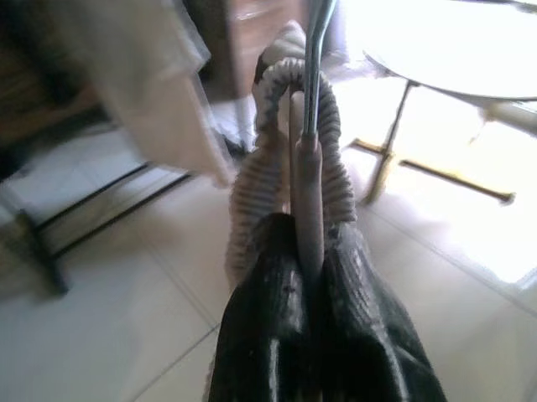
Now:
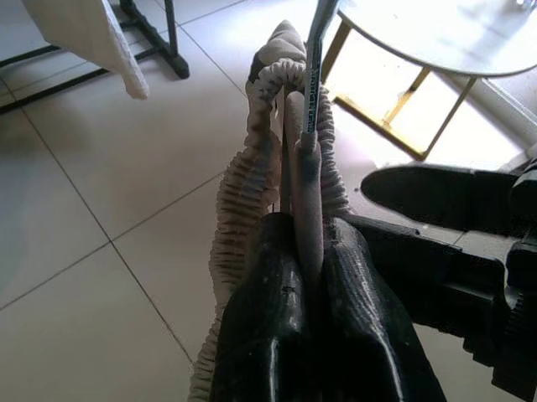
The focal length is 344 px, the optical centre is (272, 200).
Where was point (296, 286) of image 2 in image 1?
on the gripper
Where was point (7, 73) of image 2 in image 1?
[110, 193]
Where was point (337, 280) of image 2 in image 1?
on the gripper
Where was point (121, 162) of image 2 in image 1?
[212, 250]
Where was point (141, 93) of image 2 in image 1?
[228, 182]
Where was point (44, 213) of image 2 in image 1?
[150, 308]
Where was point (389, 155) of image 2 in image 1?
[471, 201]
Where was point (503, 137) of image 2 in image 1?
out of view
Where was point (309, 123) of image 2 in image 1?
on the gripper
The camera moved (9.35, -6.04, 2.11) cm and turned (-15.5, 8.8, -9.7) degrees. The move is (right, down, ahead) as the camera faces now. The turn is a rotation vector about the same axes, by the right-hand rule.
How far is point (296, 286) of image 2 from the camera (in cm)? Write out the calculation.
In image 1: it moves with the camera, so can't triangulate
Depth by eye ≈ 6.2 cm
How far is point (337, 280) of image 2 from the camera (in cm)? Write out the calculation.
In image 1: it moves with the camera, so can't triangulate
Depth by eye ≈ 6.5 cm
